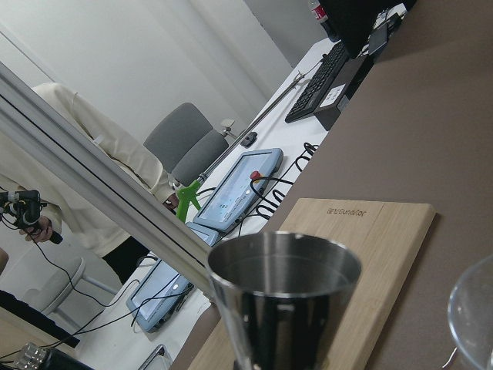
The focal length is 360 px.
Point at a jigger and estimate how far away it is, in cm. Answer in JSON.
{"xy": [290, 304], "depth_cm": 18.5}
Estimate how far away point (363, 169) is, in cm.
59.2
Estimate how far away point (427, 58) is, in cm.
70.0
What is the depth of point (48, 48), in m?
2.21
